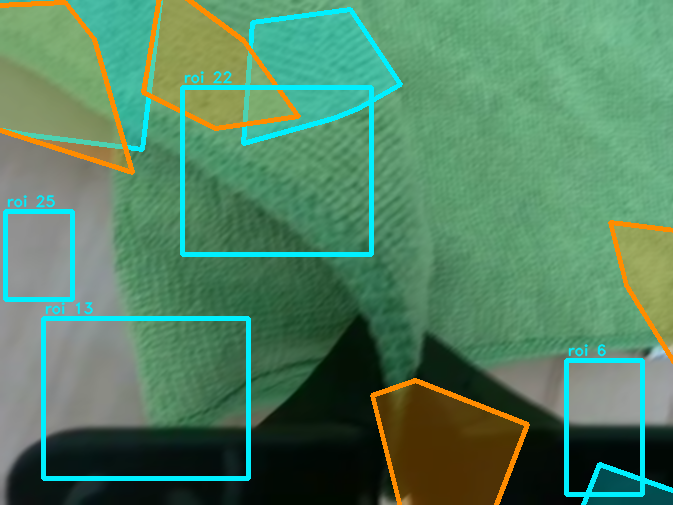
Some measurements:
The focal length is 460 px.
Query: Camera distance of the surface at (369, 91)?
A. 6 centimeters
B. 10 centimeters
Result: B.
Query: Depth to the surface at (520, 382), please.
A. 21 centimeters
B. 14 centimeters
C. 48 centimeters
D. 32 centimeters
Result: B.
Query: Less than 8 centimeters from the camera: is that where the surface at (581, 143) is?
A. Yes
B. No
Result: B.
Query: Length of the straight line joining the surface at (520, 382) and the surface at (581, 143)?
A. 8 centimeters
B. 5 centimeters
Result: A.
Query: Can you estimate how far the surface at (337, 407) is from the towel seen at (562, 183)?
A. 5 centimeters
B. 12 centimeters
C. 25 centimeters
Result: B.
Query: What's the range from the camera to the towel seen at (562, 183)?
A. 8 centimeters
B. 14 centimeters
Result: B.
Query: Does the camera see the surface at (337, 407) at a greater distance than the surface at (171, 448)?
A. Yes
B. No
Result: A.
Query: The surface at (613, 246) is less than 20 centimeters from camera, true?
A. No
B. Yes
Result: B.
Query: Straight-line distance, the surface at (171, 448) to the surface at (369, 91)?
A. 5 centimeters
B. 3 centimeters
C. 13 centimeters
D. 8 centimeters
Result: D.
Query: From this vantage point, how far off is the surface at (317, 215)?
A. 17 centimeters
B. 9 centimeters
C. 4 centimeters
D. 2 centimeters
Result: B.
